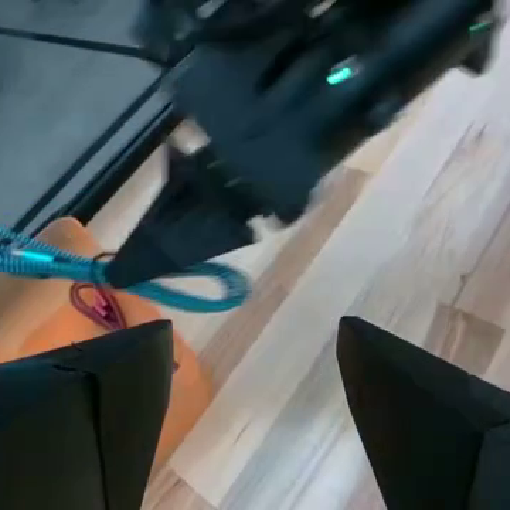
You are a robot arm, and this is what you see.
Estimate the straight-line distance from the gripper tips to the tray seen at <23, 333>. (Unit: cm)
I estimate 35.0cm.

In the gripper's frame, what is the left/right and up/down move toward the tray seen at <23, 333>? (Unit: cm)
Go 17.9cm to the left and 14.6cm down.

